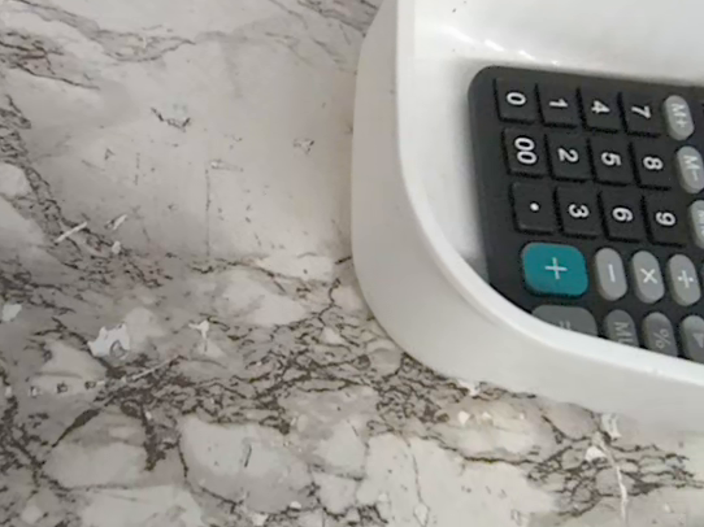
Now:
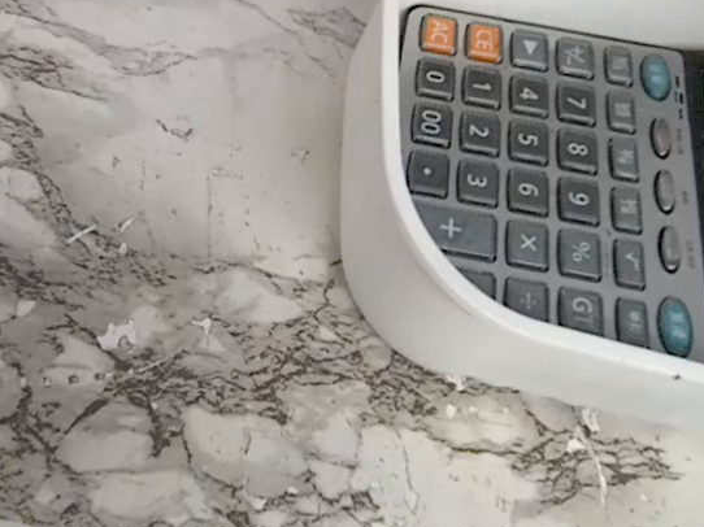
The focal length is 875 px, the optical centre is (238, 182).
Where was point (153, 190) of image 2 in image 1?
[149, 184]
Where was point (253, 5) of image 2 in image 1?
out of view
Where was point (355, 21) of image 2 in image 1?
[363, 3]
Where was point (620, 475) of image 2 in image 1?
[641, 485]
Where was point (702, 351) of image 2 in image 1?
out of view
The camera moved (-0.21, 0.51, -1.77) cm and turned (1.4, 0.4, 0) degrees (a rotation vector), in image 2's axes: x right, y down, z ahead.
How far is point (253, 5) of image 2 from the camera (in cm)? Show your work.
In image 1: out of view, so can't triangulate
Depth by eye ≈ 36.0 cm
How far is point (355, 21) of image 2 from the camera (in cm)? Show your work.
In image 1: (363, 3)
Lens distortion: small, but non-square pixels can throw off triangulation
Depth by eye ≈ 37.4 cm
